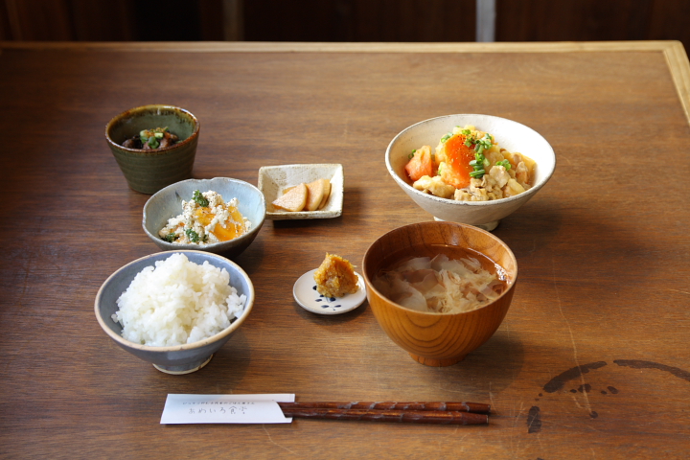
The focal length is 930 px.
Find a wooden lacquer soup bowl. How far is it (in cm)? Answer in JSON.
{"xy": [433, 325], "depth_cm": 64.8}
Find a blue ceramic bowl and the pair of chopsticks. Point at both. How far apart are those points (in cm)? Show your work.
Blue ceramic bowl: pixel (177, 352), depth ≈ 66.5 cm
Pair of chopsticks: pixel (393, 411), depth ≈ 67.6 cm
Difference in the image plane ≈ 16.1 cm
Depth difference = 67.6 - 66.5 = 1.1 cm
Total distance = √(difference in the image plane² + depth difference²) = √(16.1² + 1.1²) = 16.1 cm
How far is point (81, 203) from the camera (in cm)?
92.2
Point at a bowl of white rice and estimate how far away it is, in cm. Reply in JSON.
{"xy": [175, 308], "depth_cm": 69.0}
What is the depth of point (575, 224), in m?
0.867
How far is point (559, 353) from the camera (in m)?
0.725
